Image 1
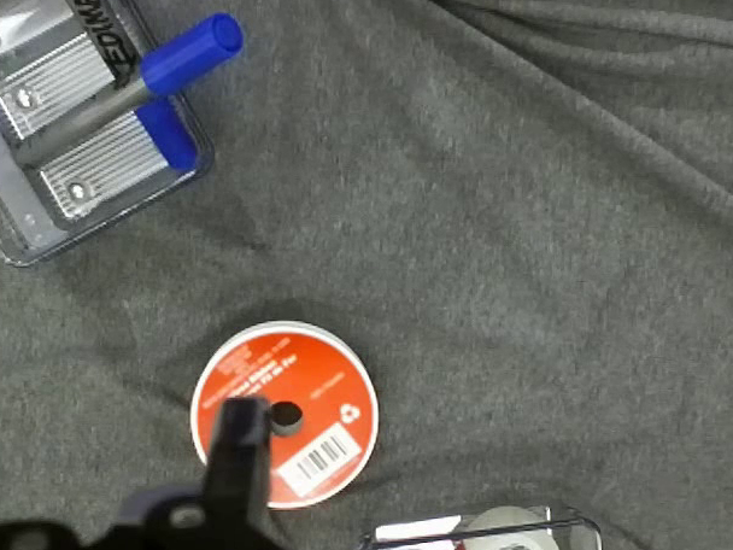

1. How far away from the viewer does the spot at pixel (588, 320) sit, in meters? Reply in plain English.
That's 0.504 metres.
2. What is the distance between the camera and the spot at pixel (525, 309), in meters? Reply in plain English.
About 0.502 metres from the camera.
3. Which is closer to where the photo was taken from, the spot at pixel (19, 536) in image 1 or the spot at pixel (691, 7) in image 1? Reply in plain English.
The spot at pixel (19, 536) in image 1 is closer to the camera.
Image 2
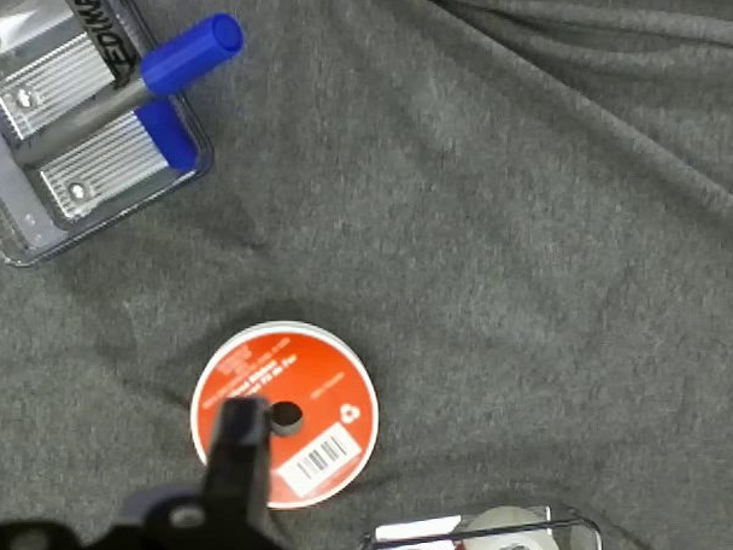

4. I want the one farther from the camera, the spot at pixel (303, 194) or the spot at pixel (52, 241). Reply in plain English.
I'd go with the spot at pixel (303, 194).
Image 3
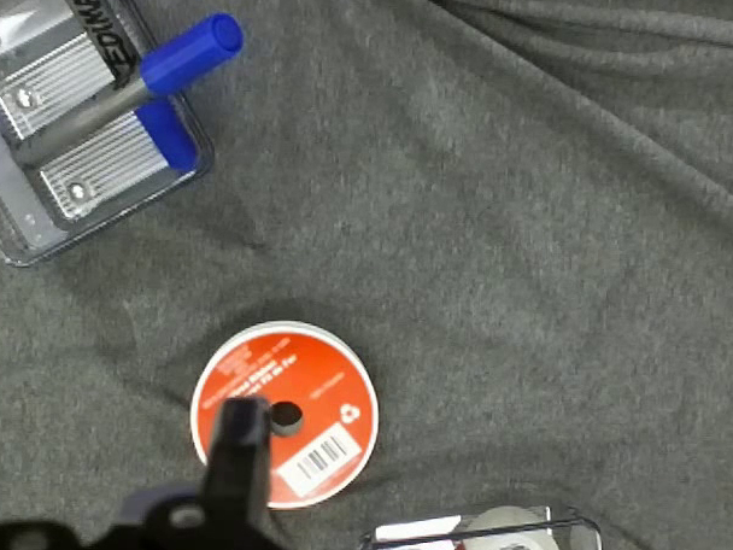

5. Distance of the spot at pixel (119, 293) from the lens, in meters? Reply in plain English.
About 0.488 metres from the camera.
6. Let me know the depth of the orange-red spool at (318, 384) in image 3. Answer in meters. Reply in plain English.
The camera is 0.472 metres from the orange-red spool at (318, 384) in image 3.
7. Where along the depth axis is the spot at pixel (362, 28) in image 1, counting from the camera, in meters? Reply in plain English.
Roughly 0.478 metres.
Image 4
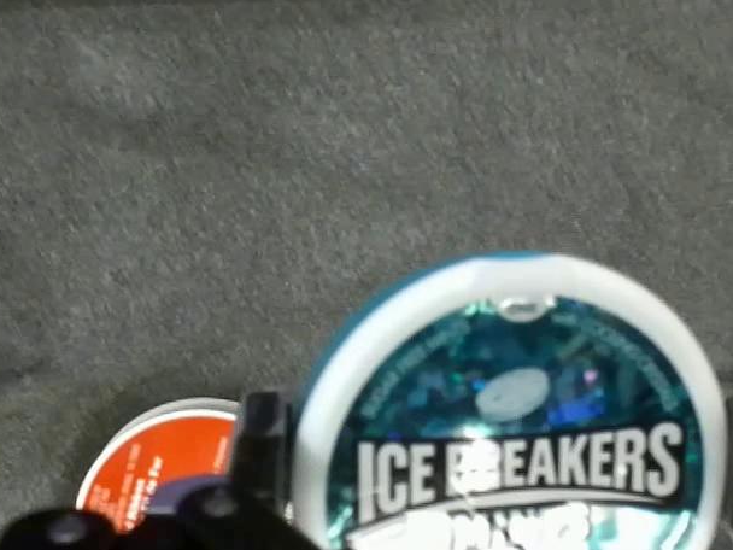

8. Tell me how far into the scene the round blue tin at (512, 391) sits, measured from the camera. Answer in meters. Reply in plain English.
The depth is 0.153 metres.
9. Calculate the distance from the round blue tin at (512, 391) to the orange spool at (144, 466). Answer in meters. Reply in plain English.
My estimate is 0.235 metres.
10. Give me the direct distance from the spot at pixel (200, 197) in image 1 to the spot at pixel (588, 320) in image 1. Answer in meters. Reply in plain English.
Looks like 0.228 metres.
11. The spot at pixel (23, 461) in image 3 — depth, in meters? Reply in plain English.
Maybe 0.489 metres.
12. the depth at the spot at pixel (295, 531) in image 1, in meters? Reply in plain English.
That's 0.508 metres.
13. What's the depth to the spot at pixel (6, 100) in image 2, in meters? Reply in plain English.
The depth is 0.445 metres.
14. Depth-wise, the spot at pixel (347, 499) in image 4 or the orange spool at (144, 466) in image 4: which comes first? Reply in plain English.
That's the spot at pixel (347, 499) in image 4.
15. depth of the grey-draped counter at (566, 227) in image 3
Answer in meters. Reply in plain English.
The grey-draped counter at (566, 227) in image 3 sits about 0.497 metres away.
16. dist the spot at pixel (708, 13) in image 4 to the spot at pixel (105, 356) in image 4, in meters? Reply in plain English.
Roughly 0.290 metres in a straight line.
